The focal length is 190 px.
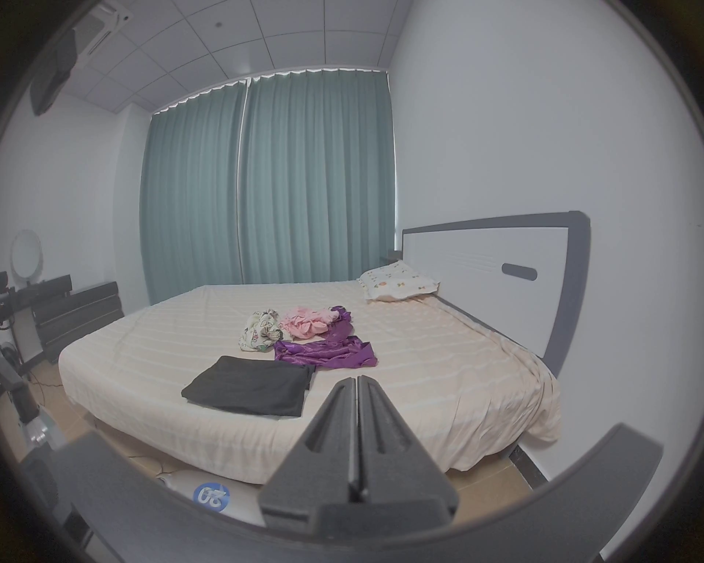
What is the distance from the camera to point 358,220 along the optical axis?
1.954 m

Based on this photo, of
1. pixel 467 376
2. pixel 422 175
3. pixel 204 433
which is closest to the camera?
pixel 204 433

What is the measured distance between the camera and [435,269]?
1.123 meters

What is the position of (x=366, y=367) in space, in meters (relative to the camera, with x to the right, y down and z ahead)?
(0.042, 0.251, 0.528)

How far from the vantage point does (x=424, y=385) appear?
0.430 meters

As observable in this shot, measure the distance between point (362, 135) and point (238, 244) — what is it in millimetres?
1787

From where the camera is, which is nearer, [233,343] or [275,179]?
[233,343]

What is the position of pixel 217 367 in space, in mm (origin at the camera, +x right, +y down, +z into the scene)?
(-396, 253, 460)

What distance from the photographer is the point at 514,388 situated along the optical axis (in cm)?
35.7

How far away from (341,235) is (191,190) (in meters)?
1.858

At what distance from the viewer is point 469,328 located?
0.720 metres

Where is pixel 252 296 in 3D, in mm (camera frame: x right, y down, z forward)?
(-702, 102, 1255)

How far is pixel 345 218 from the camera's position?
6.327 ft

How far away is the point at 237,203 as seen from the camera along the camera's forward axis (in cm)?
177.2

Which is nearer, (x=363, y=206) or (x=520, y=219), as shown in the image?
(x=520, y=219)

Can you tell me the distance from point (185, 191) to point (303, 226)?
5.062ft

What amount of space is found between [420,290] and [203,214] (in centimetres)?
232.8

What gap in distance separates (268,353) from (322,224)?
61.85 inches

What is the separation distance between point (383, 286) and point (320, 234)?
1.093 meters

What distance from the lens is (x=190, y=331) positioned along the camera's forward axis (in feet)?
2.290

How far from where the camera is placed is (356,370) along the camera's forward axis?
1.694ft

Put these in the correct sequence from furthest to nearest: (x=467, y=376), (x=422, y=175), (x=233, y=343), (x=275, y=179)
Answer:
(x=275, y=179)
(x=422, y=175)
(x=233, y=343)
(x=467, y=376)

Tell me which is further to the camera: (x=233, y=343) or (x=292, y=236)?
(x=292, y=236)
